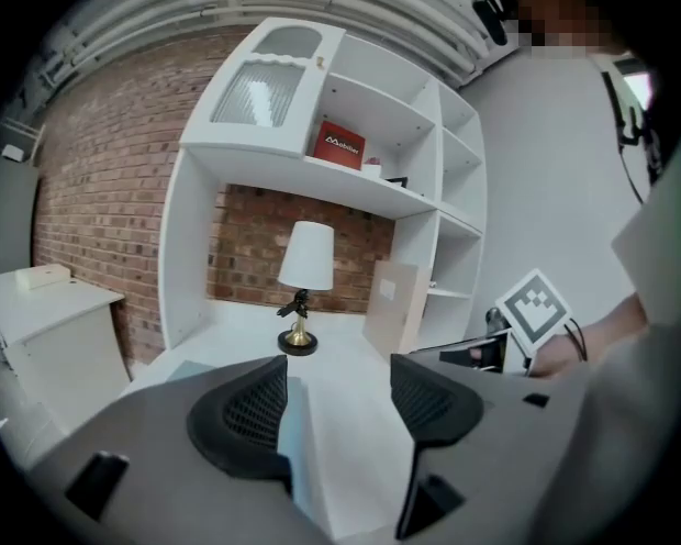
Question: The spot at (254, 280) — depth? Answer in cm. No need to be exact.
Answer: 63

Question: Relative to the camera, is the spot at (321, 356) farther off than the spot at (355, 338)? Answer yes or no.
Answer: no

Question: From the camera's point of view, is the spot at (417, 310) or the spot at (325, 306) farther away?
Answer: spot at (325, 306)

Question: The spot at (405, 156) is how far from the camera? Answer in cm. No need to be exact.
Answer: 59

Question: 70 centimetres — is the spot at (232, 345) closer than that to the camera? Answer yes or no.
Answer: yes

Question: What's the as-the-crow-flies distance from the spot at (417, 310) to the spot at (232, 345)? Answer in cm. No need to be exact.
Answer: 56

Question: The spot at (254, 280) is how far from the spot at (405, 156)? Answer in cm. No need to be exact.
Answer: 81

